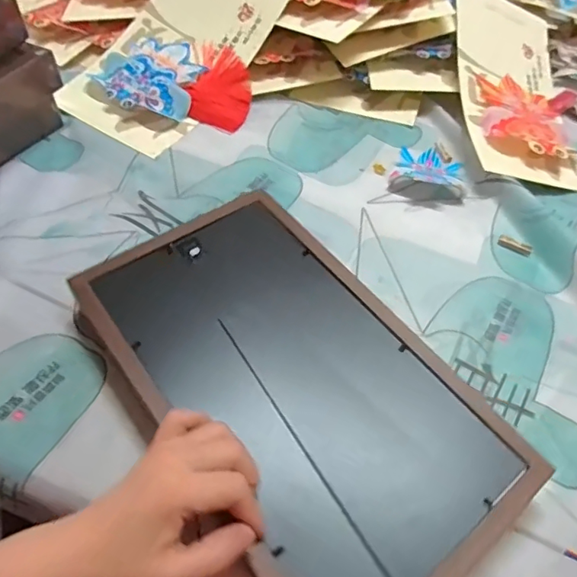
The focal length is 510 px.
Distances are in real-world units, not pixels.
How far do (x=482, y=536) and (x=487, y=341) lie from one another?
18.4 cm

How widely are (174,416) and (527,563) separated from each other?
10.46 inches

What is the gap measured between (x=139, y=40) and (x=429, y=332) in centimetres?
53.8

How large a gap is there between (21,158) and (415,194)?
17.58 inches

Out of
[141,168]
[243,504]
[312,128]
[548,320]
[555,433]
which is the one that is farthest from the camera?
[312,128]

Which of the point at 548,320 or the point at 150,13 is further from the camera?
the point at 150,13

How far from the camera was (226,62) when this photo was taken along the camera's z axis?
66.6 centimetres

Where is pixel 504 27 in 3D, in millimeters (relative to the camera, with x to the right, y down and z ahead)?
(309, -374, 698)

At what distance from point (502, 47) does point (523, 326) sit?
17.20 inches

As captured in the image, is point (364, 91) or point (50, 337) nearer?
point (50, 337)

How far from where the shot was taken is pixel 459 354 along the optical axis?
1.485 ft

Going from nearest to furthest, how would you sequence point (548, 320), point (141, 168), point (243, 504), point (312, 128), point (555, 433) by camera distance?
point (243, 504), point (555, 433), point (548, 320), point (141, 168), point (312, 128)

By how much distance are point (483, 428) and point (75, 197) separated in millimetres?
453

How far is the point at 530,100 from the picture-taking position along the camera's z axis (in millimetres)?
653

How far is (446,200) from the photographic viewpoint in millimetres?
574

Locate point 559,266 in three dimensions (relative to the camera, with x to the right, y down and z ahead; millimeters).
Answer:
(286, -24, 520)

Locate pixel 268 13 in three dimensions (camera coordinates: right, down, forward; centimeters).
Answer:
(-2.5, -36.7, 66.2)

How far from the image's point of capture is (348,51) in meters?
0.677

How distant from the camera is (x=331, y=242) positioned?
52.2 centimetres

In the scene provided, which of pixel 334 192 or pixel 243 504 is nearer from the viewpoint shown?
pixel 243 504

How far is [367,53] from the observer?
677 millimetres

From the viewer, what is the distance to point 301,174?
58.6 centimetres

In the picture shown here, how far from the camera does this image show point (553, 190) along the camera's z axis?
0.597 meters
